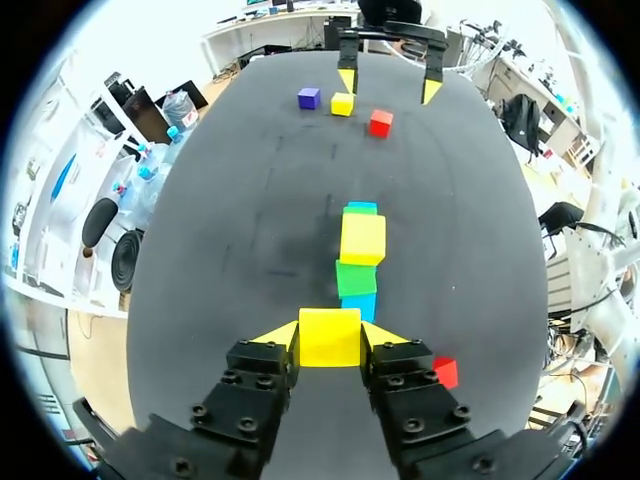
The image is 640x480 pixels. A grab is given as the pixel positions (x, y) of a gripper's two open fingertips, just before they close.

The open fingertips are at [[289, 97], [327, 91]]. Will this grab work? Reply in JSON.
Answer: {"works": false, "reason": "misses"}

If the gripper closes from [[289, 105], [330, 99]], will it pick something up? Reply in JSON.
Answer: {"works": true}

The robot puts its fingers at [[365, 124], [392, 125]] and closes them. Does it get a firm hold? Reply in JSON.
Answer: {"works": true}

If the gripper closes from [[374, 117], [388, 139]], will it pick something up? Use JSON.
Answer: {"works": true}

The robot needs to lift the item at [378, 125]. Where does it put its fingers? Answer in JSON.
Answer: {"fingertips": [[363, 123], [395, 132]]}

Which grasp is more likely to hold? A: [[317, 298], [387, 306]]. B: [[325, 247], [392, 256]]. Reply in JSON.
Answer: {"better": "B", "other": "slips"}

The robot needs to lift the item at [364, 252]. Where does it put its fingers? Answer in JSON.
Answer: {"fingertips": [[326, 261], [390, 263]]}

